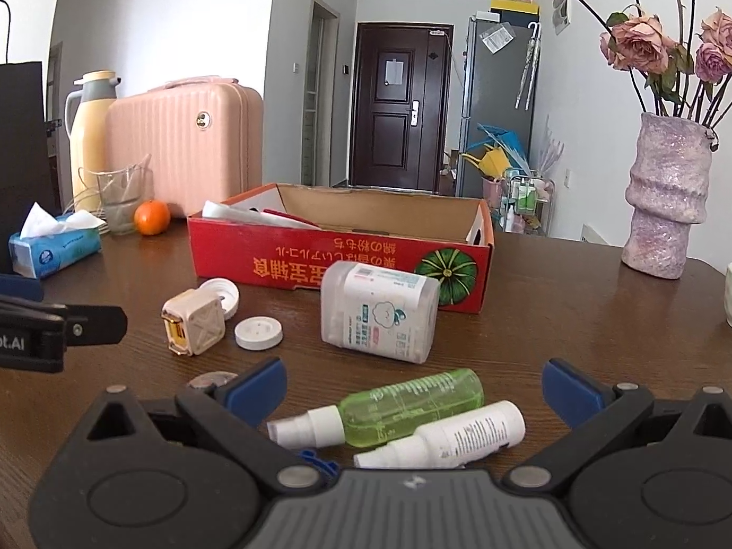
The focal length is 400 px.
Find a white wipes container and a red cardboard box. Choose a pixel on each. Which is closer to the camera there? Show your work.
White wipes container: pixel (375, 310), depth ≈ 28.0 cm
Red cardboard box: pixel (398, 223), depth ≈ 58.4 cm
Comparison: 28.0 < 58.4
Closer: white wipes container
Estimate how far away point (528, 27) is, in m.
2.549
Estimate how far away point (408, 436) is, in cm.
21.0
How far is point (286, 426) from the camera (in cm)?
19.4
